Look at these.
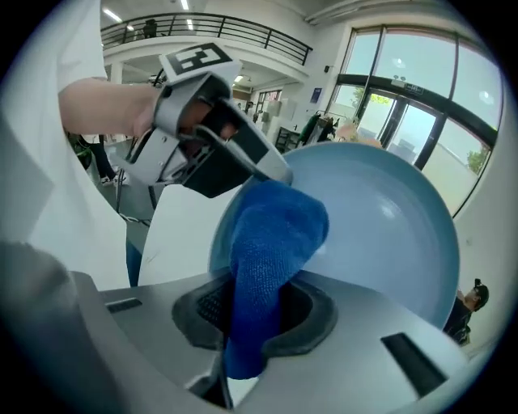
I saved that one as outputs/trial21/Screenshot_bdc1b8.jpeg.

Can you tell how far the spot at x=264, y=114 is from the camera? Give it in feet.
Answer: 13.2 feet
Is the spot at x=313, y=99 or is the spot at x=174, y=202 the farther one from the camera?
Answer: the spot at x=313, y=99
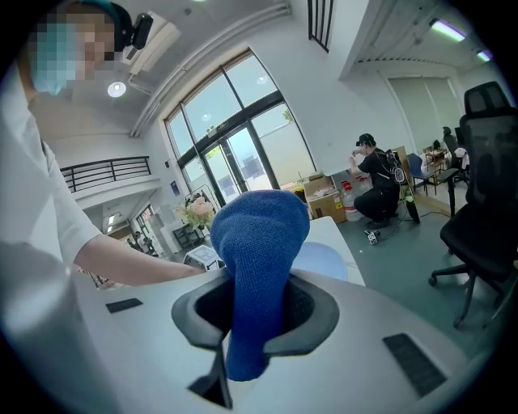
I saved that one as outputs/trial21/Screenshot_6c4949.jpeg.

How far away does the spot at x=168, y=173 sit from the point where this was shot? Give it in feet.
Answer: 10.9 feet
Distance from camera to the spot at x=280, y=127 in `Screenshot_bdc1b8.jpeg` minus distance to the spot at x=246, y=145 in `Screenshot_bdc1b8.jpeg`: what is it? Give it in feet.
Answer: 11.3 feet
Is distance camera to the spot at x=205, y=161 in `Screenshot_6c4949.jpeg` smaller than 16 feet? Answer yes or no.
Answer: yes
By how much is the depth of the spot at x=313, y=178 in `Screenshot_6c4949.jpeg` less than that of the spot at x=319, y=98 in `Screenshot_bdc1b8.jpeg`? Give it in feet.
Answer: 1.3 feet
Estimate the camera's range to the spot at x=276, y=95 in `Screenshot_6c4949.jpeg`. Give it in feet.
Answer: 7.0 feet
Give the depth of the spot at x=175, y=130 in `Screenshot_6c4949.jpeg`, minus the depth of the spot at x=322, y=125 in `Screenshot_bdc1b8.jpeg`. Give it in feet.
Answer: 2.7 feet
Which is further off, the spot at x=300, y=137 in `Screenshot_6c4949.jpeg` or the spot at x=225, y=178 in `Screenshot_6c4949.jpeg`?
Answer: the spot at x=225, y=178 in `Screenshot_6c4949.jpeg`
